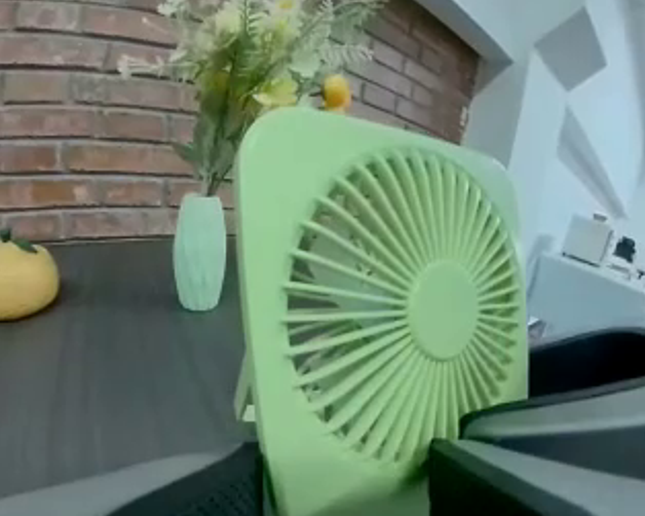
From where this photo was taken, how far away is pixel (615,169)?
=> 204.4 cm
I want to know how far pixel (613,107) is from the camera.
=> 160.7 cm
Using depth, how far is pixel (105,465) from pixel (615,169)?
=> 343.1 cm
At what distance from the camera does pixel (148,373) appear?
=> 22.8 cm
What's the distance from my viewpoint to pixel (420,251)?
=> 9.9 cm
How far is pixel (319,443) from where the picture was taken?
=> 7.8 cm
